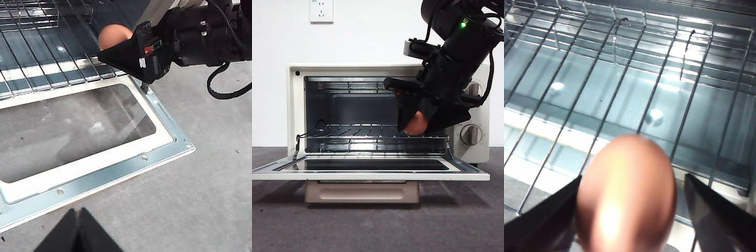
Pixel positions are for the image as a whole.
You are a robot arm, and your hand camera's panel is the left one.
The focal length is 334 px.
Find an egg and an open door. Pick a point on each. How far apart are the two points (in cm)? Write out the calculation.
Egg: at (115, 34), depth ≈ 43.4 cm
Open door: at (66, 136), depth ≈ 43.5 cm
Gap in the image plane ≈ 14.6 cm
Depth gap = 43.5 − 43.4 = 0.1 cm
Total distance = √(gap in the image plane² + depth gap²) = √(14.6² + 0.1²) = 14.6 cm
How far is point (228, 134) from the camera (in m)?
0.555
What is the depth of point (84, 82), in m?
0.467
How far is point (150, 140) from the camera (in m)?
0.434
